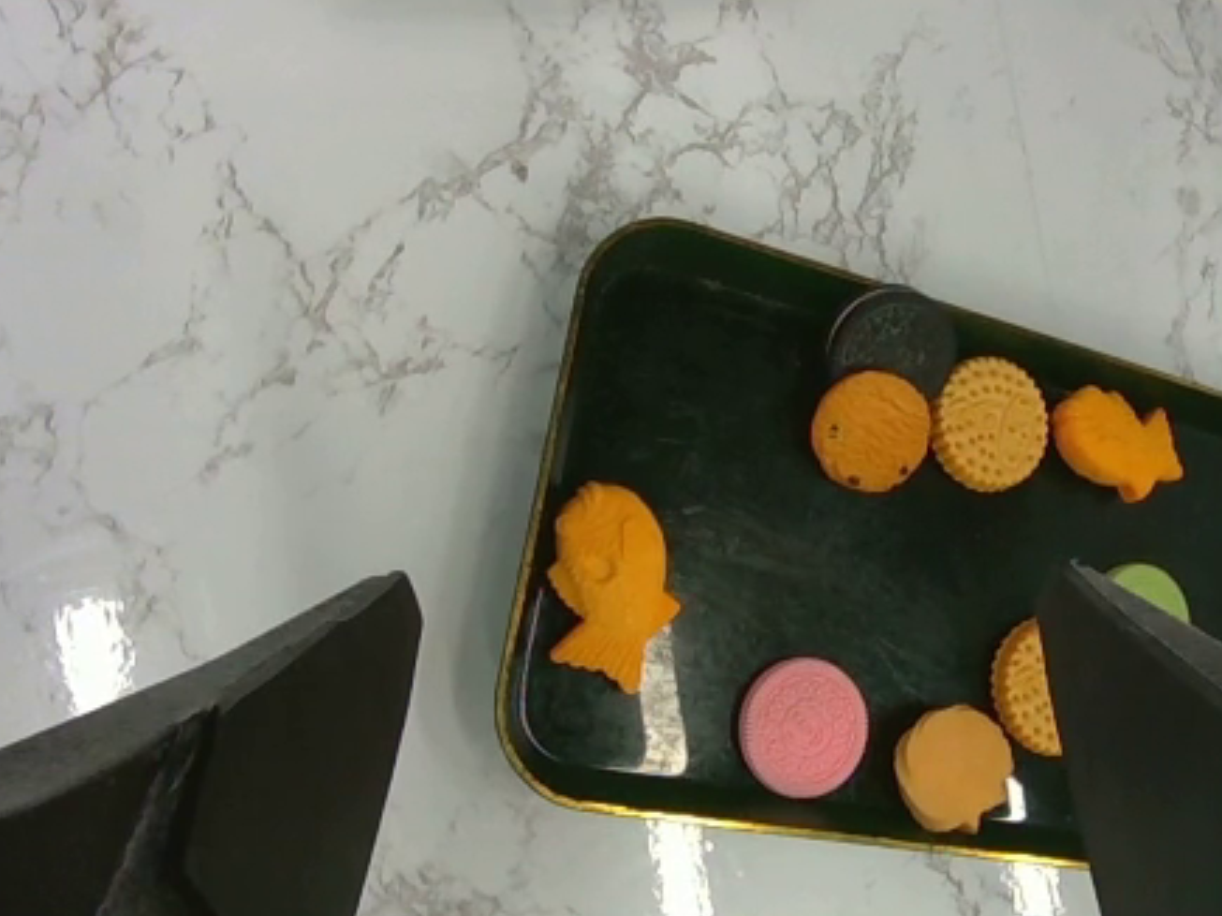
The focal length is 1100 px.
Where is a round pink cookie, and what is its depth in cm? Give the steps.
Position in the image: (804, 726)
Edge pixels: (803, 658), (803, 796)
Span in pixels = 796 − 658 = 138 px
True span ≈ 4.4 cm
Distance = focal length × true span / span in pixels = 1100 × 4.4 / 138 = 35.1 cm
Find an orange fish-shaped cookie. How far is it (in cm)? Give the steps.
Position in the image: (611, 571)
Edge pixels: (610, 486), (616, 680)
Span in pixels = √((616 − 610)² + (680 − 486)²) = 194 px
True span ≈ 5.9 cm
Distance = focal length × true span / span in pixels = 1100 × 5.9 / 194 = 33.5 cm
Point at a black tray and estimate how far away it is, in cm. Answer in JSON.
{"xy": [692, 386], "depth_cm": 36.4}
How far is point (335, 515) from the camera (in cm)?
32.2
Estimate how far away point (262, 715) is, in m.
0.101
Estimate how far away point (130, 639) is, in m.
0.298
